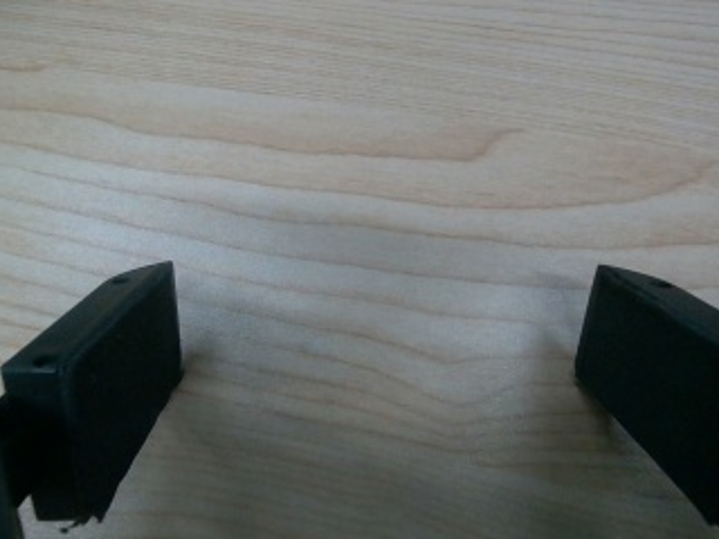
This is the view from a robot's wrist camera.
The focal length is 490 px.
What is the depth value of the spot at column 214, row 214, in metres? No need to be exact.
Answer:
0.12 metres.
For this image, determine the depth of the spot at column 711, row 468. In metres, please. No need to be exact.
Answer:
0.07 metres.
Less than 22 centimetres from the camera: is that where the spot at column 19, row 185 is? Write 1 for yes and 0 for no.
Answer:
1
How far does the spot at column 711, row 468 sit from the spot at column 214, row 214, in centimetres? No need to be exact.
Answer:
10 centimetres.
